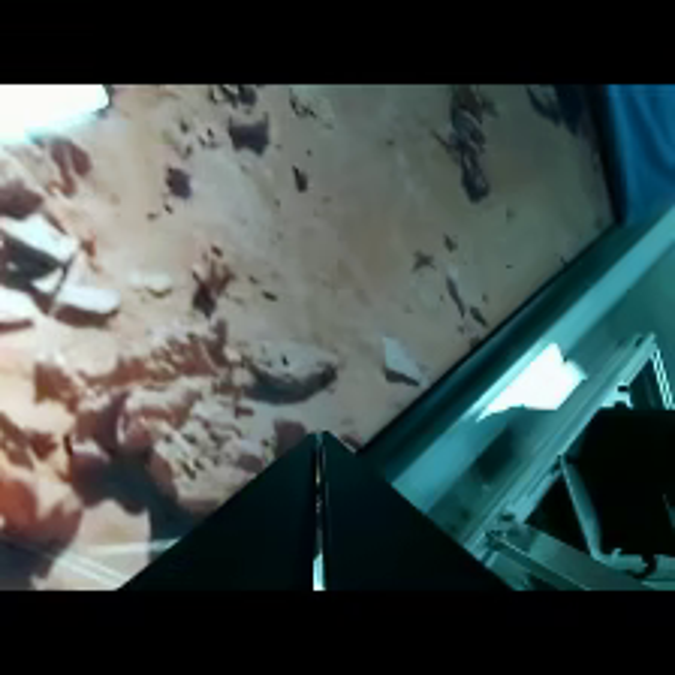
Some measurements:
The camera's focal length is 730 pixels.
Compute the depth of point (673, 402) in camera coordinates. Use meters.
The depth is 0.858 m.
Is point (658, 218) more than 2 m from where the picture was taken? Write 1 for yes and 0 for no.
0
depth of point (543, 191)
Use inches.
27.6 in, roughly.
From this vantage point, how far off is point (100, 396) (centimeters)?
Roughly 38.7 cm from the viewpoint.
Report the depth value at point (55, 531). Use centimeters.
36.9 cm from the camera.
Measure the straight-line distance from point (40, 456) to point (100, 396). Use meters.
Roughly 0.043 m.
